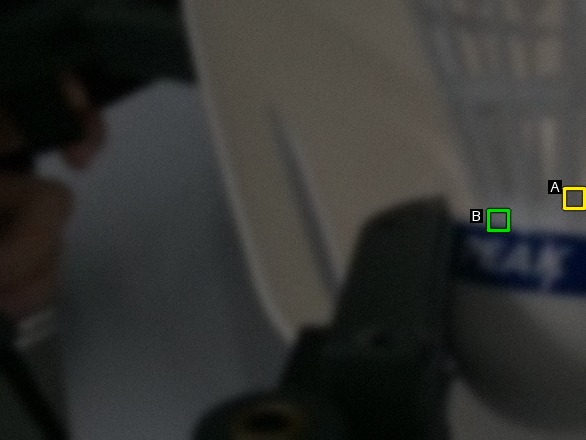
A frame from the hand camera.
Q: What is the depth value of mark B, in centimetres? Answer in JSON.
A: {"answer_cm": 8.2}
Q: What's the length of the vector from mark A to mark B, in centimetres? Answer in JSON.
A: {"answer_cm": 0.8}
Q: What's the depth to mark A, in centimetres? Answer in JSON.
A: {"answer_cm": 7.7}
